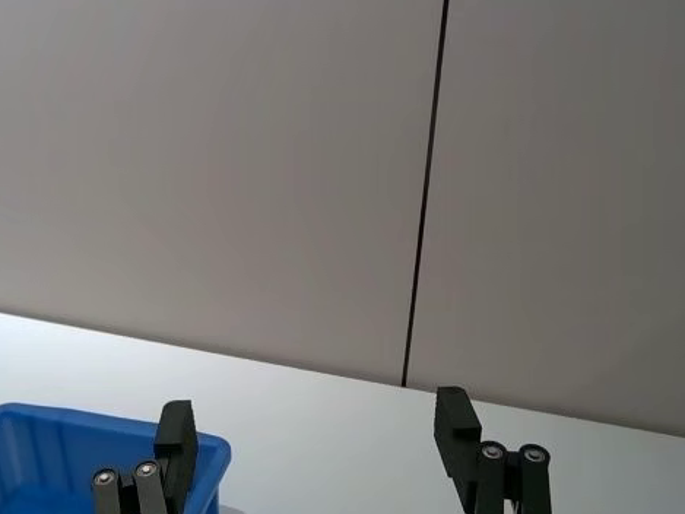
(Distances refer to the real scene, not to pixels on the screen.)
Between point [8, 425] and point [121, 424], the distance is 8.6 cm.
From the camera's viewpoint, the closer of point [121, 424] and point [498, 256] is point [121, 424].
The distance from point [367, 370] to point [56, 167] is 38.7 cm.
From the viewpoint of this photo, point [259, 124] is 51.8 cm away.
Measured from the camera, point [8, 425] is 38.3 cm away.
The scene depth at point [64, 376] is 53.8 cm.
